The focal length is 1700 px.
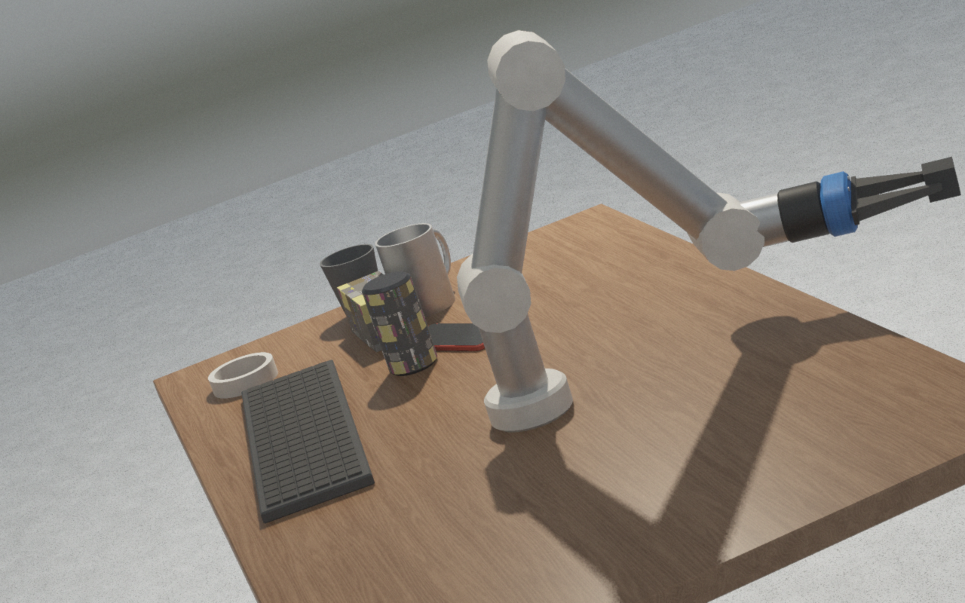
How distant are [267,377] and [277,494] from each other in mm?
440

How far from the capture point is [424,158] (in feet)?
21.142

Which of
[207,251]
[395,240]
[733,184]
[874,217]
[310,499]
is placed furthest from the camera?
[207,251]

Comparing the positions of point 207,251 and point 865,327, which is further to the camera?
point 207,251

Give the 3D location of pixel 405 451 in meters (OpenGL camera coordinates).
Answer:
(-0.088, -0.172, -1.945)

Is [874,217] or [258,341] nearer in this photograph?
[258,341]

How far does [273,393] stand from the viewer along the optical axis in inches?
87.49

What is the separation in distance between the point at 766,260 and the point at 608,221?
178.2 centimetres

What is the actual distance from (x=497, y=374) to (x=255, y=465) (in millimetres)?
324

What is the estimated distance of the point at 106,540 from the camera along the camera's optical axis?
384.0 cm

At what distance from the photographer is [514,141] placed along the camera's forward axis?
5.959 feet

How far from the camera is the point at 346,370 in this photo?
2.273m

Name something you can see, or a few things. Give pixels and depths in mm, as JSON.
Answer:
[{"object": "can", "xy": [399, 323], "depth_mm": 2155}, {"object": "mug", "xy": [421, 263], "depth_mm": 2361}]

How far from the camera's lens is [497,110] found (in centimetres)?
182.2

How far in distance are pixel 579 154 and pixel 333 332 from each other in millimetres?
3436

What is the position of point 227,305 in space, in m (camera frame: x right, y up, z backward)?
(-0.805, -0.013, -5.359)

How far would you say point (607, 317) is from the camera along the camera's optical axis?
2.159 meters

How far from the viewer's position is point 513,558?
1618 millimetres
